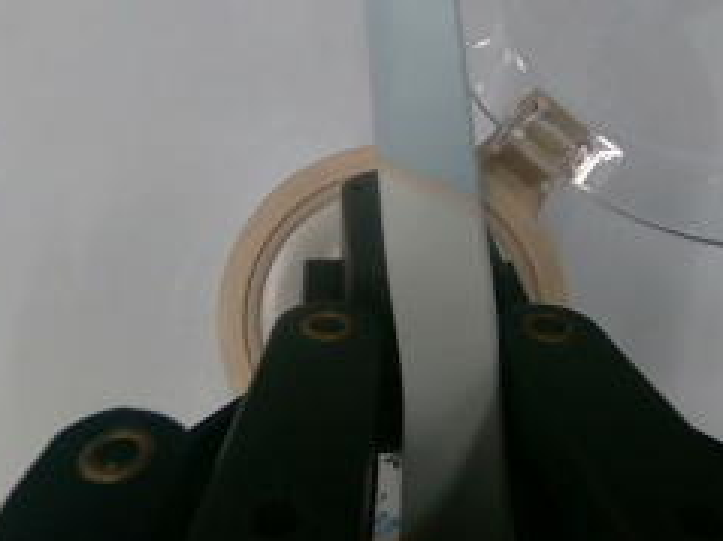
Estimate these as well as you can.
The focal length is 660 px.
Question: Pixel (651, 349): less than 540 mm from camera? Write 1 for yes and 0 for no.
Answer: 1

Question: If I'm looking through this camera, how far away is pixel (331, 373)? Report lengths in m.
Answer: 0.072 m

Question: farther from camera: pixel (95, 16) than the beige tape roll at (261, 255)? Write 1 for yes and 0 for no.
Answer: 1

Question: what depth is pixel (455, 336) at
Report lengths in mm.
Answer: 77 mm

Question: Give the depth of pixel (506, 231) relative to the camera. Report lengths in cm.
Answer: 14.9 cm

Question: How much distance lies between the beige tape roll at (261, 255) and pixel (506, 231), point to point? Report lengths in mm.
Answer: 56 mm

